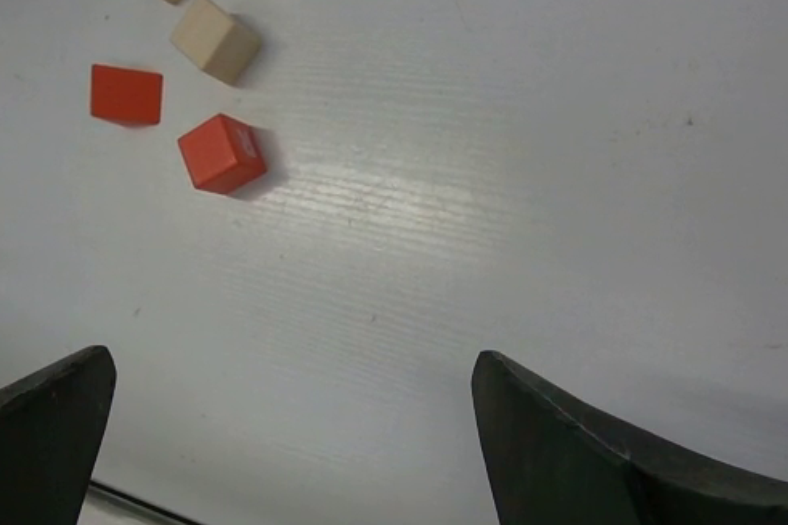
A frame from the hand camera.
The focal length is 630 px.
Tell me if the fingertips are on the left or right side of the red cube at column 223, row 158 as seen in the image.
right
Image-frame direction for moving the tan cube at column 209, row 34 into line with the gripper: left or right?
right
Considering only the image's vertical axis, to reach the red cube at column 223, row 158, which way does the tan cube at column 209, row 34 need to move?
down
